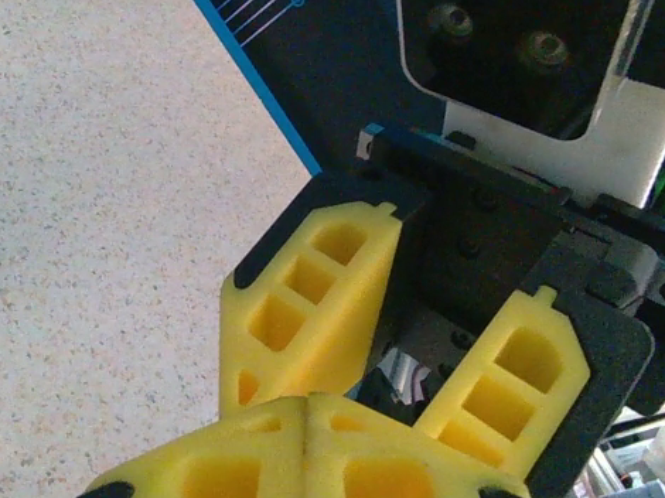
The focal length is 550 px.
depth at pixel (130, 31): 0.49 m
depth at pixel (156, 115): 0.46 m
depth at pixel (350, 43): 0.67 m
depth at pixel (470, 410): 0.11 m
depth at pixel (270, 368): 0.11 m
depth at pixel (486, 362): 0.10 m
